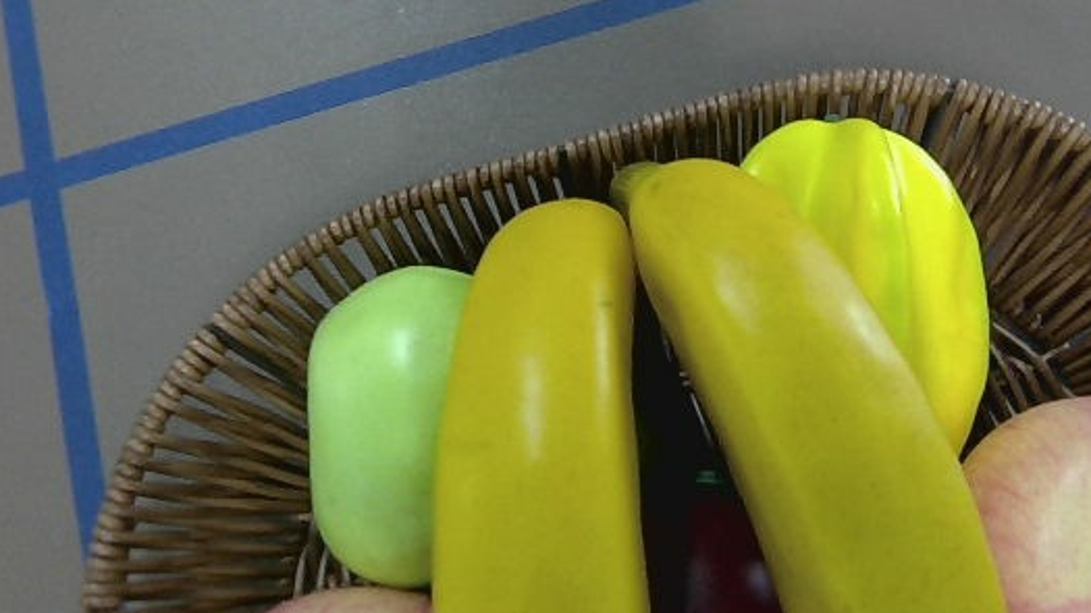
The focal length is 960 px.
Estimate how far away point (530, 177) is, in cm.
26.2
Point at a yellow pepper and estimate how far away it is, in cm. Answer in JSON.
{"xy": [873, 192], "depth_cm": 22.4}
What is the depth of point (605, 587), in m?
0.169
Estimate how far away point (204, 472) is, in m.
0.260
